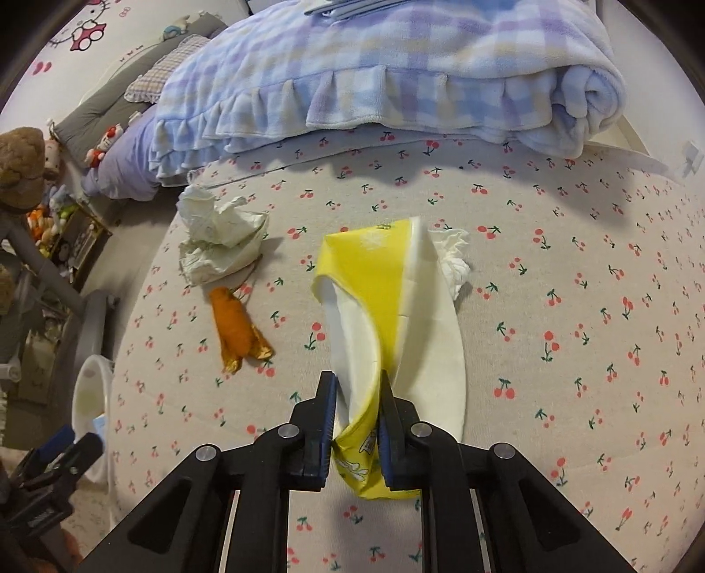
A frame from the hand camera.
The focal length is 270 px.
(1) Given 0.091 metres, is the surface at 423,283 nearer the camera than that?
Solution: no
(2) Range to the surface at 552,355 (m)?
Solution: 0.133
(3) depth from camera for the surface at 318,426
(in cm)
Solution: 8.2
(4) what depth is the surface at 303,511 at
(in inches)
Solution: 5.2
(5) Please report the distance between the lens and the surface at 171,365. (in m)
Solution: 0.197
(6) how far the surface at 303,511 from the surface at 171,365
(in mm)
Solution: 164
